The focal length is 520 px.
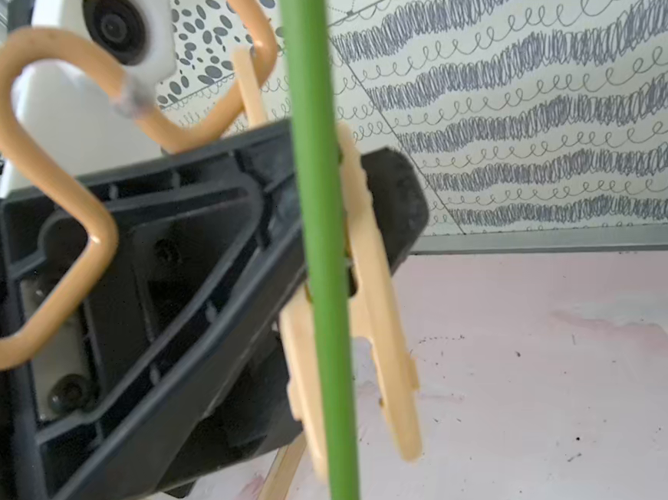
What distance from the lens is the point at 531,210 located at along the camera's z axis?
0.522 m

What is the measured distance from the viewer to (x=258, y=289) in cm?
8.5

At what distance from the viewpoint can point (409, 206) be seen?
100mm

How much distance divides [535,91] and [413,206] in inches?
14.17

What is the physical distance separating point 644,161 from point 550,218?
114 mm

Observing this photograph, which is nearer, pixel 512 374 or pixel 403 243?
pixel 403 243

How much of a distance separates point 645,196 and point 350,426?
1.522ft

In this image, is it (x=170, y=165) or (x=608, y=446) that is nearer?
(x=170, y=165)

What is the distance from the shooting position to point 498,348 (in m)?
0.470

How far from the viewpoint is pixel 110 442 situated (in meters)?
0.089

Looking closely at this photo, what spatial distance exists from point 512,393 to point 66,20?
40.7cm

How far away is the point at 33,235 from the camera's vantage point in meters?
0.111

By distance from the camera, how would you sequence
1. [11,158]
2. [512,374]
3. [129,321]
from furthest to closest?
[512,374], [129,321], [11,158]

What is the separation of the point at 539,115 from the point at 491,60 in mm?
61

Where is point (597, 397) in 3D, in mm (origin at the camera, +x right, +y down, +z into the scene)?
(203, 107, 389)

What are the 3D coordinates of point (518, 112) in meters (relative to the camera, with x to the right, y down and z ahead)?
(0.156, -0.108, 0.435)

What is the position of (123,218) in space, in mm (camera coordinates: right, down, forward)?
(-42, -6, 104)

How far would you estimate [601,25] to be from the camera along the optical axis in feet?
1.143

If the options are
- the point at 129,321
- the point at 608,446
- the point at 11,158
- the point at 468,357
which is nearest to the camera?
the point at 11,158

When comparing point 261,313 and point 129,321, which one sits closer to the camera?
point 261,313

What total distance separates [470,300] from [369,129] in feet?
0.640

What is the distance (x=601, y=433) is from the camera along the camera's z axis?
373 mm

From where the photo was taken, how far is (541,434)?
400 mm
